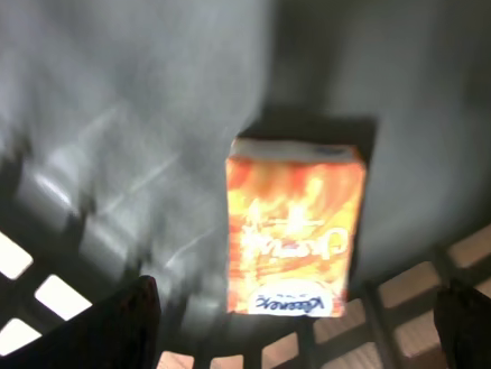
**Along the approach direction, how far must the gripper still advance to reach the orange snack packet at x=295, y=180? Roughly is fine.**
Roughly 2 in

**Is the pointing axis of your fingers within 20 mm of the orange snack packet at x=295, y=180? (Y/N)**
Y

